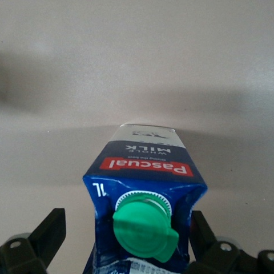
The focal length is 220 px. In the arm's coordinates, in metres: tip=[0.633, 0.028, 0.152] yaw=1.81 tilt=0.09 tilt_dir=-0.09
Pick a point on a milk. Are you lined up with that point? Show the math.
Milk: at (143, 182)
Where the gripper would land: (127, 223)
Offset right in the picture ≈ 0.013 m
Offset up in the picture ≈ 0.045 m
Picture right, in the arm's axes = (cos(yaw), sin(yaw)) = (cos(1.81), sin(1.81)) = (-0.237, 0.972)
Picture up, in the arm's axes = (-sin(yaw), cos(yaw)) = (-0.972, -0.237)
Move = offset right · picture right + offset up · picture up = 0.013 · (-0.237, 0.972) + 0.045 · (-0.972, -0.237) = (-0.047, 0.002) m
Target = tip + move = (0.633, 0.028) + (-0.047, 0.002) = (0.586, 0.030) m
Distance to move = √((-0.047)² + 0.002²) = 0.047 m
Lined up (within 0.02 m)? 0.047 ≥ 0.02, so no
